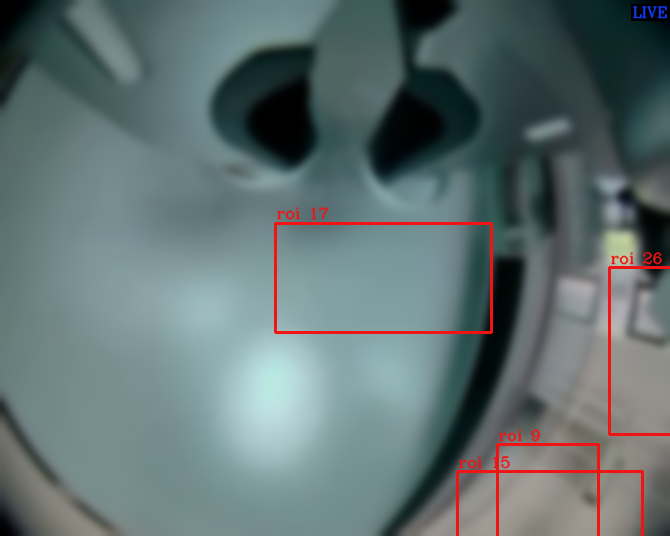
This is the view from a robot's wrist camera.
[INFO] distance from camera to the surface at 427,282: 10 cm
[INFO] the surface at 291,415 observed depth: 9 cm
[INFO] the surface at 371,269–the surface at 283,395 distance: 9 cm
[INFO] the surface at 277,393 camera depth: 9 cm
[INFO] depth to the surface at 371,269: 10 cm
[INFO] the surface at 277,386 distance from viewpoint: 9 cm
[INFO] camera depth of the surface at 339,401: 9 cm
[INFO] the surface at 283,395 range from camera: 9 cm
